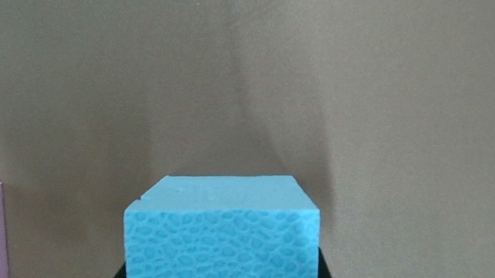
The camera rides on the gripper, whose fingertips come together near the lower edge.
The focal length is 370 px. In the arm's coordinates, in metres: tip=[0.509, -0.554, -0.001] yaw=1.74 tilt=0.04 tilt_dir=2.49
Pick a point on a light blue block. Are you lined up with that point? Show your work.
Light blue block: pixel (220, 269)
Spot straight below the gripper: (227, 276)
Error right in the image ≈ 0.000 m
Error up in the image ≈ 0.025 m
Image right, in the arm's axes = (cos(yaw), sin(yaw)) = (cos(1.74), sin(1.74)) = (-0.168, 0.986)
Image up, in the arm's axes = (-sin(yaw), cos(yaw)) = (-0.986, -0.168)
Move = error right · image right + error up · image up = 0.000 · (-0.168, 0.986) + 0.025 · (-0.986, -0.168) = (-0.025, -0.004) m
New position = tip + move = (0.509, -0.554) + (-0.025, -0.004) = (0.484, -0.558) m
Distance to move = √((-0.025)² + (-0.004)²) = 0.025 m
Lined up (within 0.02 m)? 0.025 ≥ 0.02, so no
